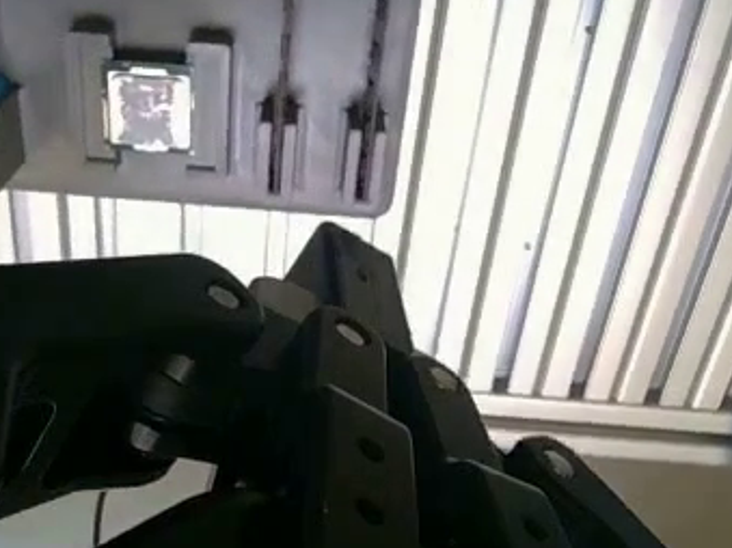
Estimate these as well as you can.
camera distance difference the point at (594, 279) vs the point at (29, 296) ... 0.32 m
camera distance difference the point at (644, 497) vs the point at (610, 503) ... 0.37 m
camera distance difference the point at (72, 16) vs the point at (532, 475) ... 0.22 m
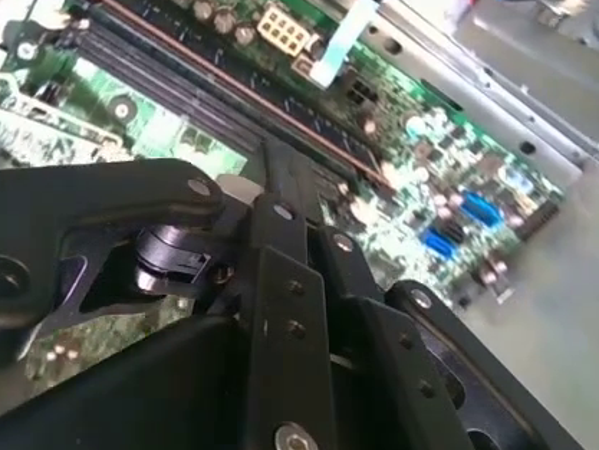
camera distance difference the point at (22, 51) vs the point at (62, 396) ... 0.15 m
camera distance difference the point at (392, 271) vs the point at (352, 299) ... 0.19 m
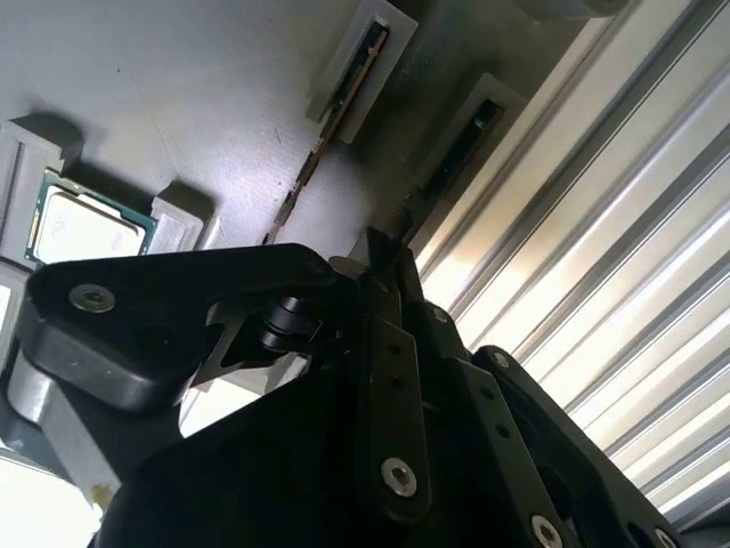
camera distance difference the point at (501, 319) vs the point at (546, 97) ... 0.04 m
camera distance difference the point at (288, 214) vs the point at (228, 476) ... 0.10 m
